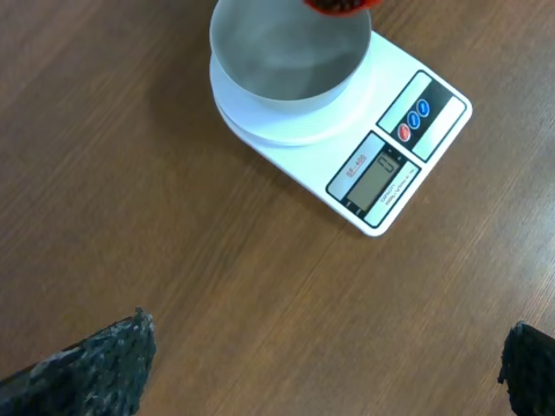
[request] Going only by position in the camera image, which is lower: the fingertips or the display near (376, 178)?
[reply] the fingertips
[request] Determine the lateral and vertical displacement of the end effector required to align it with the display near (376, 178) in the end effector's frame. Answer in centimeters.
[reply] 3.6 centimeters to the right and 4.6 centimeters down
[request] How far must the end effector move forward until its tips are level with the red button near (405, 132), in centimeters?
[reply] 25.4 centimeters
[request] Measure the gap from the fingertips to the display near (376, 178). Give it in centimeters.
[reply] 23.7 centimeters
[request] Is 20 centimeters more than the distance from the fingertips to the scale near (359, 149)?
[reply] no
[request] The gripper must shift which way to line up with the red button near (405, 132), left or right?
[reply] right
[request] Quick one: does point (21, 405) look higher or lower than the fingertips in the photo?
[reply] lower
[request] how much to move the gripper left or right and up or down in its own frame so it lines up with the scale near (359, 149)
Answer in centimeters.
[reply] 2.1 centimeters to the right and 2.5 centimeters down
